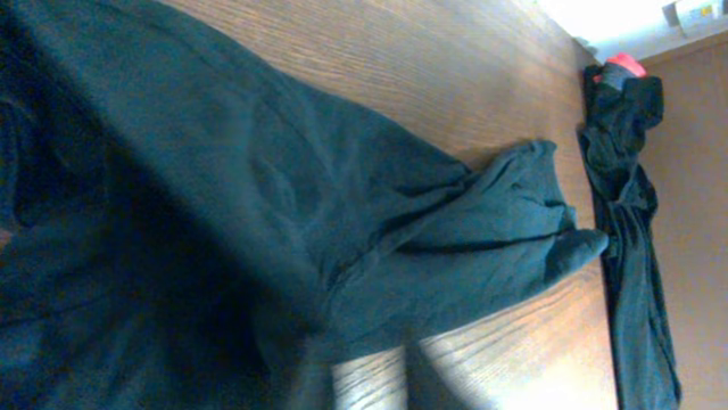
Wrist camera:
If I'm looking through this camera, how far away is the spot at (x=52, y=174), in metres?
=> About 0.122 metres from the camera.
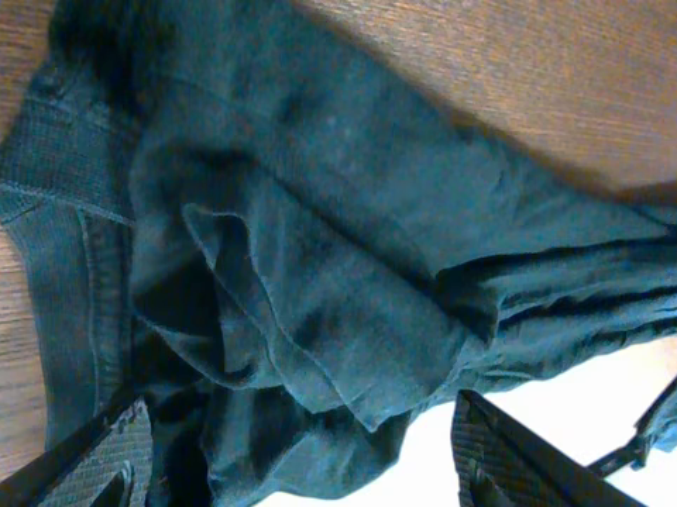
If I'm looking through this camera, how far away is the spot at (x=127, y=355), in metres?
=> About 0.129 metres from the camera.
